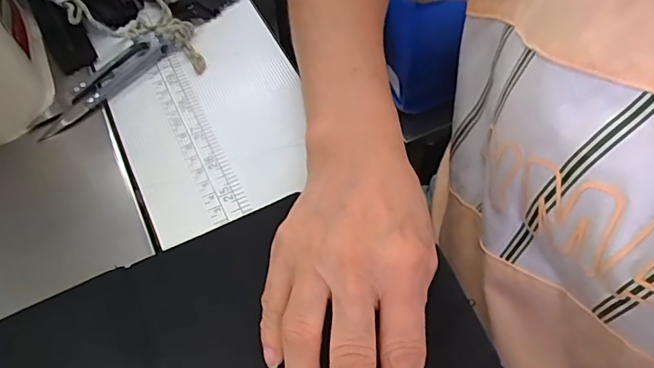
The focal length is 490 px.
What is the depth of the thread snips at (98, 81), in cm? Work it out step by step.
Edge pixels: (38, 137), (165, 41)
Actual size ≈ 10.3 cm
Size in pixels = √((165 − 38)² + (137 − 41)²) = 159 px
Distance from the camera = focal length × actual size / size in pixels = 490 × 10.3 / 159 = 31.7 cm
